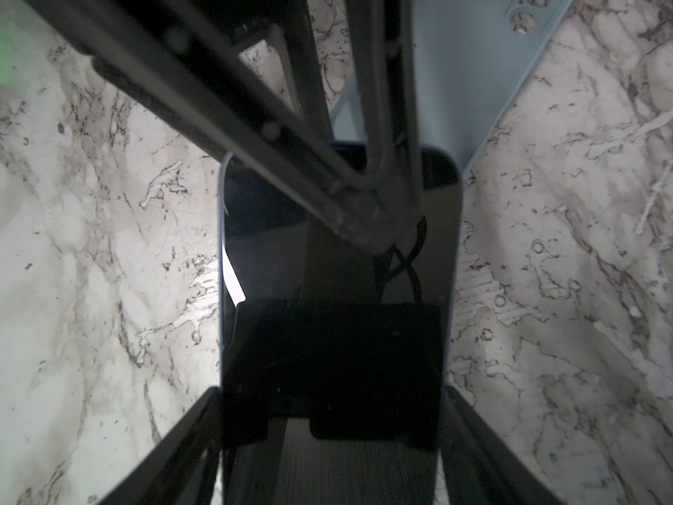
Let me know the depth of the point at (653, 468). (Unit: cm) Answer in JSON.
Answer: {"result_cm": 12.2}
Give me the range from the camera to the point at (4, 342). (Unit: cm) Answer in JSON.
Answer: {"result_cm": 14.6}
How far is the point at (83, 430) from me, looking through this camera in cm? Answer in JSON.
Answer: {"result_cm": 13.8}
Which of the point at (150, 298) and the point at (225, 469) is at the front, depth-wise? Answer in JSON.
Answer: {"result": "point at (225, 469)"}
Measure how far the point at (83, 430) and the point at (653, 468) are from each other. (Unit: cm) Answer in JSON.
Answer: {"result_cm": 25.5}
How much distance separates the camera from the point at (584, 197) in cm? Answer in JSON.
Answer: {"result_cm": 13.8}
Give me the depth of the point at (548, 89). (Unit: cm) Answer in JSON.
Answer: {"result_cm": 14.6}
